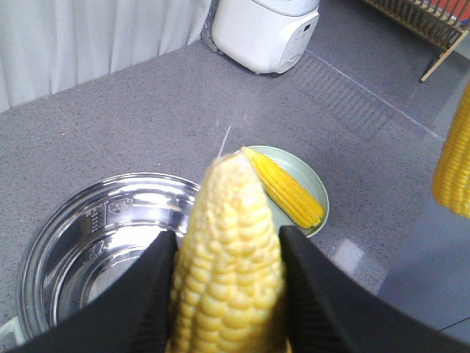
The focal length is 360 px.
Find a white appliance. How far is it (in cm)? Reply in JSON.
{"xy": [265, 34], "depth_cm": 77.3}
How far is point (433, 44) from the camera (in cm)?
118.0
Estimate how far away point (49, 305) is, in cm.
37.4
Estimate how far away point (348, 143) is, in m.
0.797
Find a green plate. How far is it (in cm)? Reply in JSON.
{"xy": [292, 165], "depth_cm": 67.5}
